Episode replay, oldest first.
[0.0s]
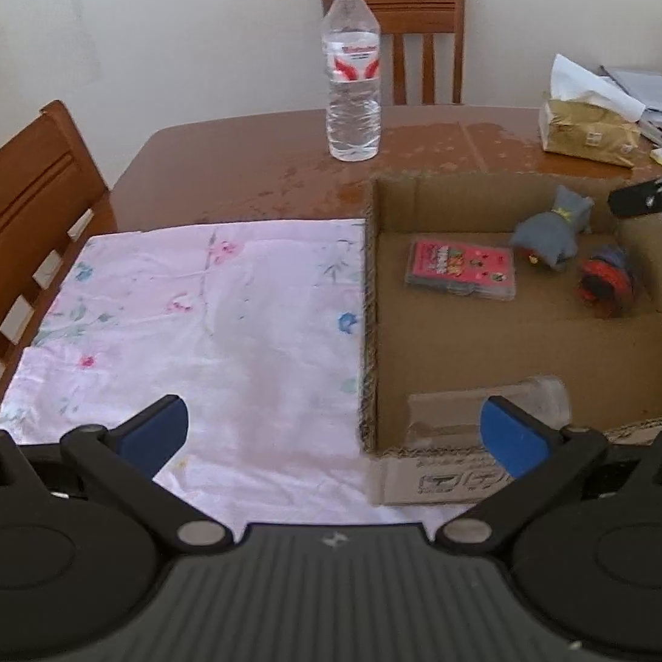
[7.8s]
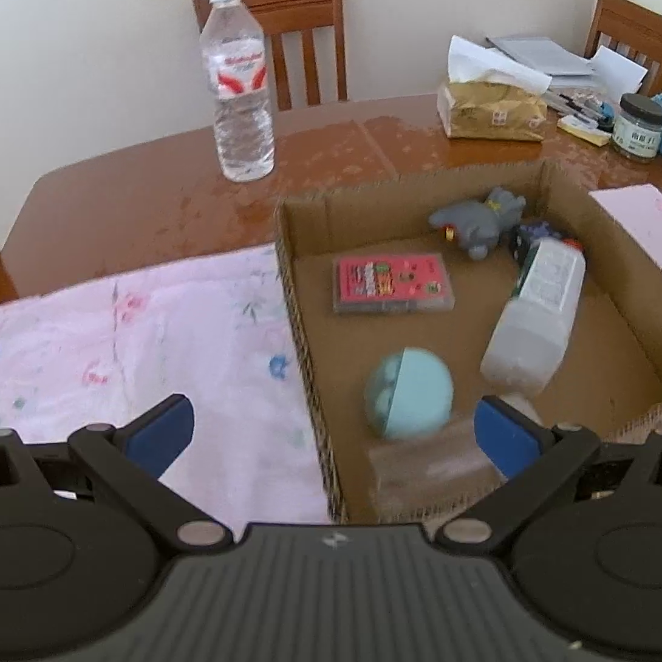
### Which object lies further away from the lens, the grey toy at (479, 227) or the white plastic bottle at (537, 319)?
The grey toy

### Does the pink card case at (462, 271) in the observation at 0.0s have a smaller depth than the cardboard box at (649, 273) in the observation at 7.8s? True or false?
False

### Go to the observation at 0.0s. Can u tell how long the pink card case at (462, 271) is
8.5cm

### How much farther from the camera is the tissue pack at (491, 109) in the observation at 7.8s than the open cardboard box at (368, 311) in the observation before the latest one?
23.8cm

